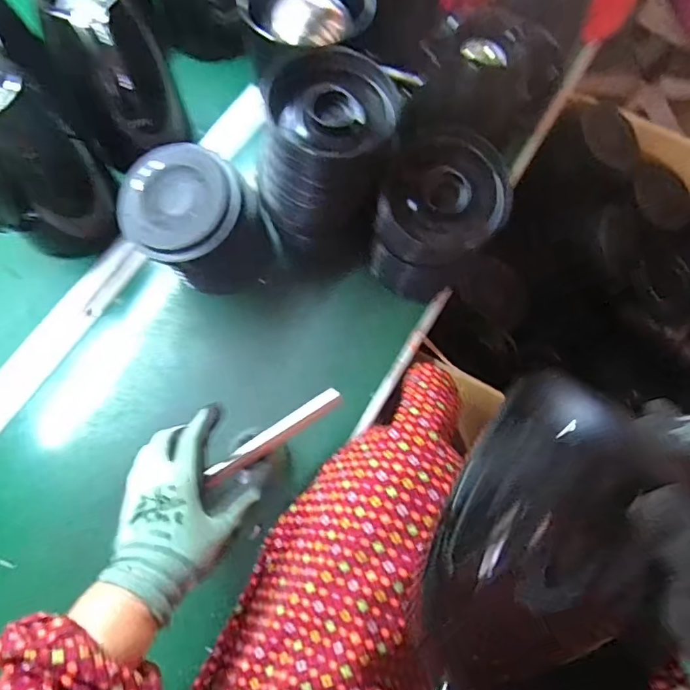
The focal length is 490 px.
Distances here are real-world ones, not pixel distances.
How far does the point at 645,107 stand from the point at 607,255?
118.5cm

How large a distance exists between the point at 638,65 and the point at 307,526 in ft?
5.82

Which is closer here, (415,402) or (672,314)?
(415,402)

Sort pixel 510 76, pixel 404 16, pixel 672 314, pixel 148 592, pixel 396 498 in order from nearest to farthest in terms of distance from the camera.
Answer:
pixel 148 592, pixel 396 498, pixel 510 76, pixel 404 16, pixel 672 314

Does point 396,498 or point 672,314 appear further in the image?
point 672,314

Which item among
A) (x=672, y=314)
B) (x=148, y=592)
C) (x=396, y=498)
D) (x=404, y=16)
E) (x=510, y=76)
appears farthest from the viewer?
(x=672, y=314)

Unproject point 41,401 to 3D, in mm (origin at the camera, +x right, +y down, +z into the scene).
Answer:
(-335, 62, 542)

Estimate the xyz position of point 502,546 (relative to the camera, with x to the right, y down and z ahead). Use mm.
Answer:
(103, 131, 320)

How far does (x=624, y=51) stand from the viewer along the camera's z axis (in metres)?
1.55

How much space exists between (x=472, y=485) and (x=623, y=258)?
1.775ft

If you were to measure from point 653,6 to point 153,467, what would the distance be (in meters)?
1.53

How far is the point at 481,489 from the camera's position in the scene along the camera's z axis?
32.3 centimetres

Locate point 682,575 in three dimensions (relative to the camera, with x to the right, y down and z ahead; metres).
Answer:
(0.161, 0.110, 0.234)

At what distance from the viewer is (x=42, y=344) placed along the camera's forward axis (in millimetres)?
553

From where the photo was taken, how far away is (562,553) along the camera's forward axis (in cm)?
30.7

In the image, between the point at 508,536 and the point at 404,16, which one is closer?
the point at 508,536

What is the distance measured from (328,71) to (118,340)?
0.38 meters

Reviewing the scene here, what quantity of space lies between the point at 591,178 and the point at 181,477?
0.66 metres

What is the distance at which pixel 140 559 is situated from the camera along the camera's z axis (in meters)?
0.37

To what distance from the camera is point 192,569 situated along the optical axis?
37.2 centimetres

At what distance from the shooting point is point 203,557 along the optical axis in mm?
379

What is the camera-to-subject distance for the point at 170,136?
611 mm

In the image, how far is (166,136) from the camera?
607 mm
